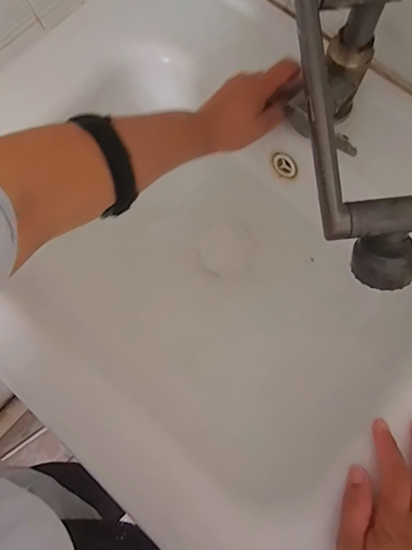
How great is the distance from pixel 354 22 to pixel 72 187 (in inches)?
10.19

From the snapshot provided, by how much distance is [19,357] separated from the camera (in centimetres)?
43.4

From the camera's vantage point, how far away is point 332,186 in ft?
0.904

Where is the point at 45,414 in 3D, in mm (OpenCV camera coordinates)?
(-170, 148, 437)

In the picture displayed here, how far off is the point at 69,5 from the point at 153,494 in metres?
0.540

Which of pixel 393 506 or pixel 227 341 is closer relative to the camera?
pixel 393 506

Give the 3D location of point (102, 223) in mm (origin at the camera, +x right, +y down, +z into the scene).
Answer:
(-114, -58, 443)

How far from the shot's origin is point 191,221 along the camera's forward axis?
1.565ft

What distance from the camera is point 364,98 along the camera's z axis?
0.429 metres

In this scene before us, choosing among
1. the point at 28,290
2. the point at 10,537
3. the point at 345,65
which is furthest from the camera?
the point at 28,290

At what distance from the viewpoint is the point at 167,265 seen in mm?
478

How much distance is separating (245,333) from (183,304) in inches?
3.17

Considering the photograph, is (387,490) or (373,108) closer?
(387,490)

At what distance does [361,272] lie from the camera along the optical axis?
0.308 m

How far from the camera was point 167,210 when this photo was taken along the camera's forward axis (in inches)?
18.35

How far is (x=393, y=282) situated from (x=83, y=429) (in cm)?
34.8

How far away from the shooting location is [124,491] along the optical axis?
422 millimetres

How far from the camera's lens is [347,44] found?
32.3 cm

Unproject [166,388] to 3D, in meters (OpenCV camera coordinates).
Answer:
(-0.045, 0.128, 0.464)

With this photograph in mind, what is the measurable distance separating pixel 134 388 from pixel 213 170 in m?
0.267

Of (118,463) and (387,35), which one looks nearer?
(387,35)

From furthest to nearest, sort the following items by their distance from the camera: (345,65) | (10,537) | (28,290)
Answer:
(28,290)
(345,65)
(10,537)

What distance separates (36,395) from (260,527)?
0.259 metres
